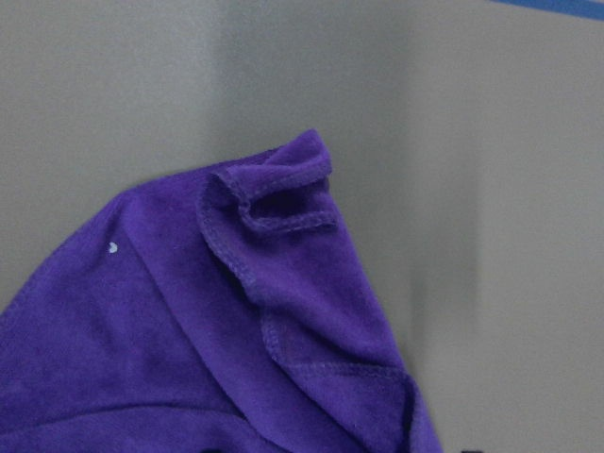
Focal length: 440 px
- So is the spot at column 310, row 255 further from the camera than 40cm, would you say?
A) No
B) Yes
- A)
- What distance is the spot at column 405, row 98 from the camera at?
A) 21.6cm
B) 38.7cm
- A)
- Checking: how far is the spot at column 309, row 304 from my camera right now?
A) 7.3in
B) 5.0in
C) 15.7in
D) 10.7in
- A)
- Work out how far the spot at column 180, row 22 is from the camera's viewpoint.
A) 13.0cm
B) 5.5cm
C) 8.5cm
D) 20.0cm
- D)
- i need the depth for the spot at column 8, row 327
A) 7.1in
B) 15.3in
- A)
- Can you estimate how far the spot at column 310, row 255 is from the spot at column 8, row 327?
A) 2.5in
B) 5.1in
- B)
